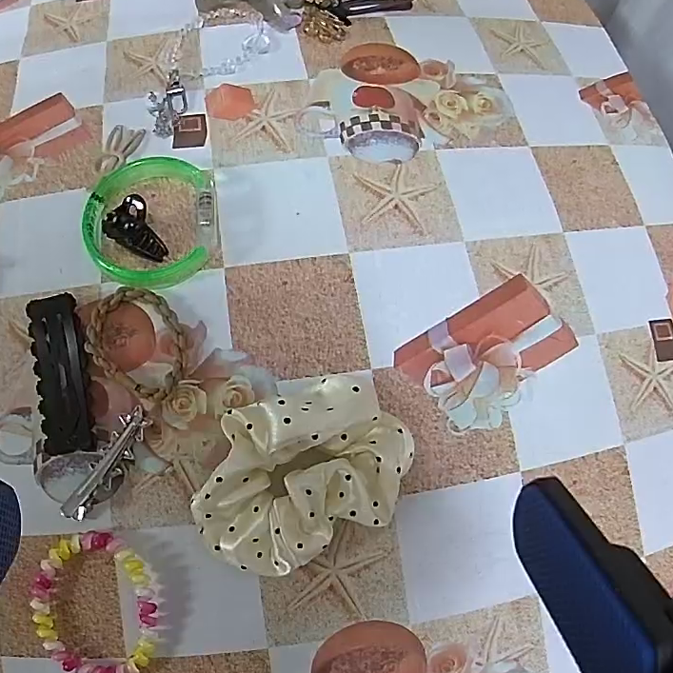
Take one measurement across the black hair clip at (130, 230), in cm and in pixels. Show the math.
Actual span ≈ 3.1 cm
Edge pixels: (118, 206), (144, 258)
Span in the image = √((144 − 118)² + (258 − 206)²) = 58 px
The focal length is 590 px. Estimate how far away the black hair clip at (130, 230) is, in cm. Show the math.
Distance from the camera = focal length × actual span / span in the image = 590 × 3.1 / 58 = 31.5 cm
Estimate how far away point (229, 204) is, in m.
0.321
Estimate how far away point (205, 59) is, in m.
0.362
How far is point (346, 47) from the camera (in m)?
0.366
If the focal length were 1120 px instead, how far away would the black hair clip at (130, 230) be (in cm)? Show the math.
Distance from the camera = focal length × actual span / span in the image = 1120 × 3.1 / 58 = 59.9 cm
